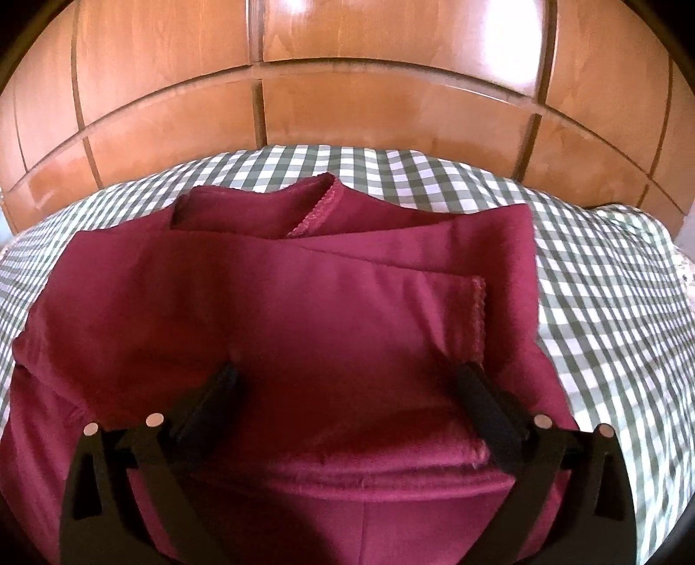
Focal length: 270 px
What's the spatial distance between the spot at pixel column 260, row 383 and the garment at column 277, row 312, in centimeters? A rough figure will do. about 4 cm
In three-dimensional space, how far apart are the spot at pixel column 441, row 500 and the spot at pixel column 332, row 417, in centimeters? A rough figure will do. about 6 cm
Depth reading at the garment at column 277, row 312, in centimeters? A rough figure will do. about 13 cm
the depth at the spot at pixel column 323, row 174, in centimeters? A rough figure will do. about 22 cm
